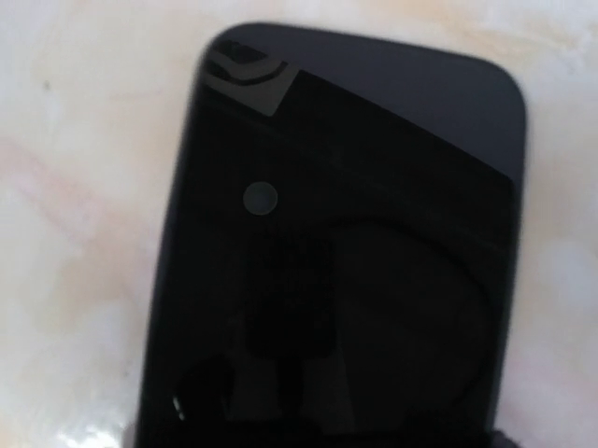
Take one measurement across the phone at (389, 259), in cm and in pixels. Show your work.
True span ~ 7.4 cm
Edge pixels: (164, 230), (513, 275)
Span in the image = sqrt((513 - 164)**2 + (275 - 230)**2) = 352 px
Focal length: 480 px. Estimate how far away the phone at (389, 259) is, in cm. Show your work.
Depth = focal length * true span / span in the image = 480 * 7.4 / 352 = 10.1 cm
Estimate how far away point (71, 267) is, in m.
0.097
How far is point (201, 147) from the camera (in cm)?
10.0
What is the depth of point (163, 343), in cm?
9.6
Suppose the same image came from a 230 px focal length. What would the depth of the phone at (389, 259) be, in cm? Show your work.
Depth = focal length * true span / span in the image = 230 * 7.4 / 352 = 4.8 cm
